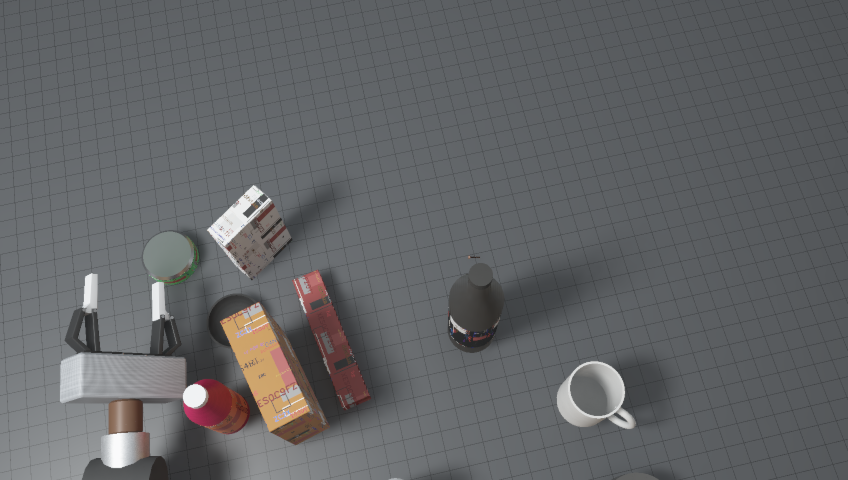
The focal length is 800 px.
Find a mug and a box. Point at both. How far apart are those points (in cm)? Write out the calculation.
Mug: at (593, 396), depth ≈ 122.6 cm
Box: at (251, 232), depth ≈ 117.5 cm
Difference across the image ≈ 57.2 cm
Depth difference = 122.6 - 117.5 = 5.1 cm
Distance = √(difference across the image² + depth difference²) = √(57.2² + 5.1²) = 57.4 cm
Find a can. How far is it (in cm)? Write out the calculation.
Position in the image: (170, 257)
Edges: (151, 238), (189, 276)
Size in pixels = √((189 - 151)² + (276 - 238)²) = 54 px
True size ≈ 9.0 cm
Distance from the camera = focal length × true size / size in pixels = 800 × 9.0 / 54 = 133.3 cm
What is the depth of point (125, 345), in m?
1.269
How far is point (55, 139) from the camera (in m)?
1.392
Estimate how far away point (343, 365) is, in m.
1.215
